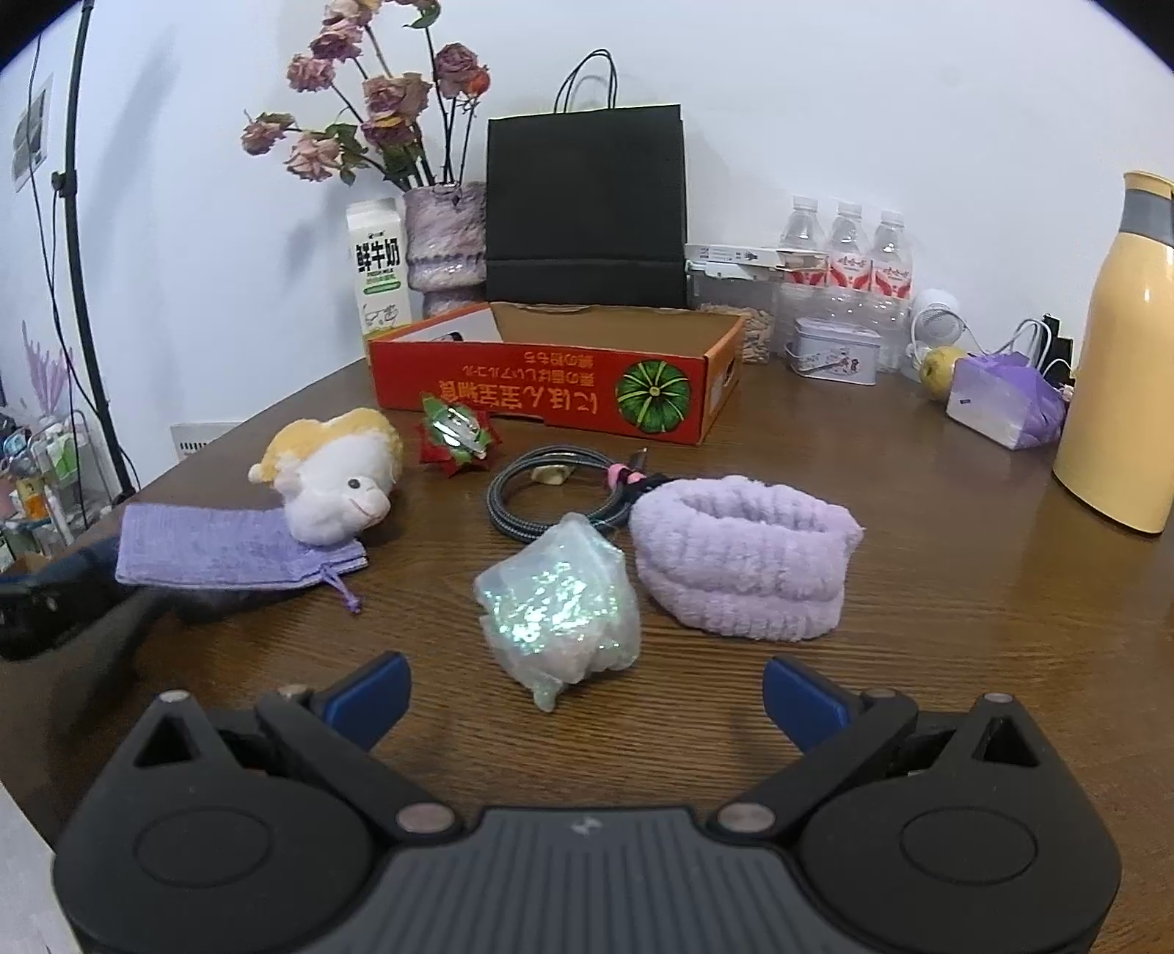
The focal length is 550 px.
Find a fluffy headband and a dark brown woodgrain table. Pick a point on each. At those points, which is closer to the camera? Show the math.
Fluffy headband: at (742, 555), depth ≈ 20.9 cm
Dark brown woodgrain table: at (918, 588), depth ≈ 25.7 cm
Comparison: 20.9 < 25.7
Closer to the camera: fluffy headband
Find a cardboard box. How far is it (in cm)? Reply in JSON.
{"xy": [551, 393], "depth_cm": 43.7}
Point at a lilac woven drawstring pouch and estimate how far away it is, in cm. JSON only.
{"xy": [213, 547], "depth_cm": 24.0}
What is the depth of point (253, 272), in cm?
83.2
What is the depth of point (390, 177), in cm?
59.1
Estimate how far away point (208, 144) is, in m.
0.690
